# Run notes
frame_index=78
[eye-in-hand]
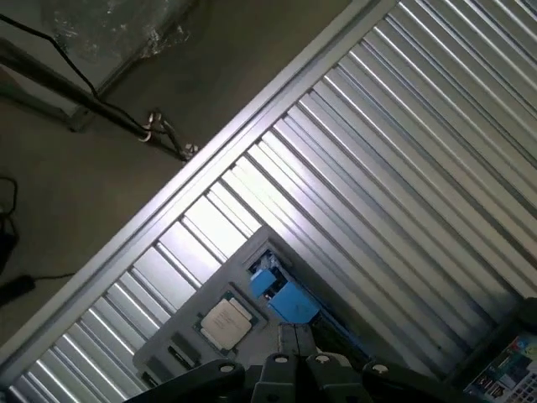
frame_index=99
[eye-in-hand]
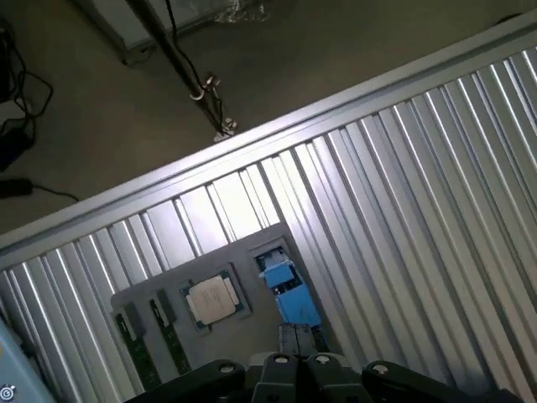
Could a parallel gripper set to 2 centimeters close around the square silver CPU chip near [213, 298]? no
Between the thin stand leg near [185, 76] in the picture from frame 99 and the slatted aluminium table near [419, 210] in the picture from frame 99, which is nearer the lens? the slatted aluminium table
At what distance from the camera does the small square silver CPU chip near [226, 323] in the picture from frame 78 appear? 33.6 centimeters
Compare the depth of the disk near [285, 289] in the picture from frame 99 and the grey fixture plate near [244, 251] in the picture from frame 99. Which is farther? the grey fixture plate
